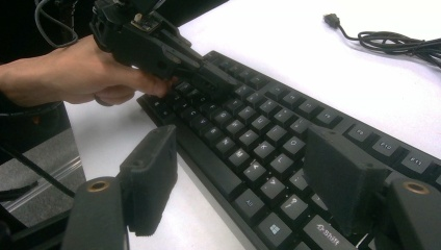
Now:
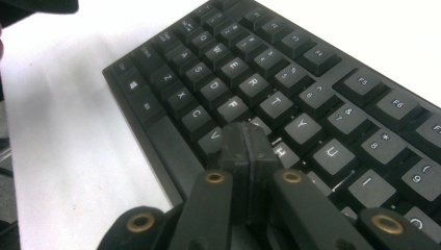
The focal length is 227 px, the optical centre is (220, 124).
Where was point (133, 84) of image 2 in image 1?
[157, 104]
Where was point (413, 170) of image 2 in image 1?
[295, 122]
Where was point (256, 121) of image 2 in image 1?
[224, 112]
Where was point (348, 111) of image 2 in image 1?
[269, 103]
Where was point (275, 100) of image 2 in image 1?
[234, 102]
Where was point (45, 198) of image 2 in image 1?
[103, 170]
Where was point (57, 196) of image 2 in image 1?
[111, 168]
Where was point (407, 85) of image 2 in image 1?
[309, 93]
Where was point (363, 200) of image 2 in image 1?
[272, 137]
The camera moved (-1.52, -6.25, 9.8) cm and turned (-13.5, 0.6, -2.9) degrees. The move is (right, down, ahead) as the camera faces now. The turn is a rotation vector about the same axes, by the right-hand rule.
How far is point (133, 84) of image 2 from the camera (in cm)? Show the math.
Same point in image 1: (157, 104)
Lens distortion: small
With the camera's turn undone = (157, 104) rotated by (13.5, -0.6, 2.9) degrees = (154, 44)
Shift in y = 44 - 84 = -40 px
Pixels from centre = 44 - 124 = -80 px
Depth = (focal length * move down - pixels from centre * move ahead) / shift = (227 * (-6.25) - (-80) * 9.8) / (-40) = (-1418.75 - (-784)) / (-40) = -634.75 / (-40) = 15.9 cm
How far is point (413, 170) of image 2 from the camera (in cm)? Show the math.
Same point in image 1: (295, 122)
Lens distortion: small
With the camera's turn undone = (295, 122) rotated by (13.5, -0.6, 2.9) degrees = (296, 71)
Shift in x = 296 - 413 = -117 px
Pixels from centre = 296 - 220 = 76 px
Depth = (focal length * move right - pixels from centre * move ahead) / shift = (227 * (-1.52) - 76 * 9.8) / (-117) = (-345.04 - 744.8) / (-117) = -1089.84 / (-117) = 9.3 cm
